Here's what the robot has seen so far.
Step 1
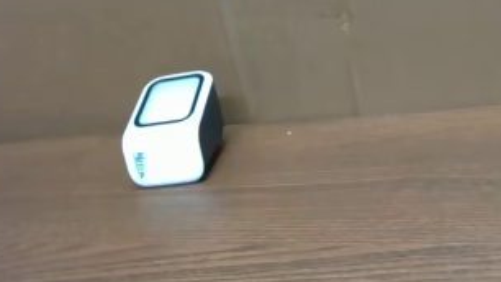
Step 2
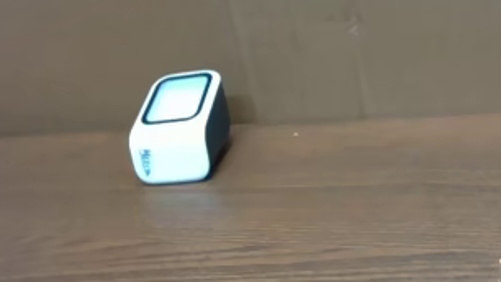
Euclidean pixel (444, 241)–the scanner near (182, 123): 305 mm.
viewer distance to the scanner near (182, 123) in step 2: 583 mm.
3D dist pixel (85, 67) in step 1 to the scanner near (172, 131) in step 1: 275 mm.
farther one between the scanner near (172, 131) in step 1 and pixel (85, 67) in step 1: Pixel (85, 67) in step 1.
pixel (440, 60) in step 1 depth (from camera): 575 mm.
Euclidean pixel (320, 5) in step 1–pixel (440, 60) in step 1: 151 mm.
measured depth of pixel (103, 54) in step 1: 763 mm.
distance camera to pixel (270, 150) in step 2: 622 mm.
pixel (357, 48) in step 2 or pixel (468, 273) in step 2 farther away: Pixel (357, 48) in step 2.
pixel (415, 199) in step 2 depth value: 457 mm.
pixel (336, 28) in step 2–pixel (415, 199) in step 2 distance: 243 mm.
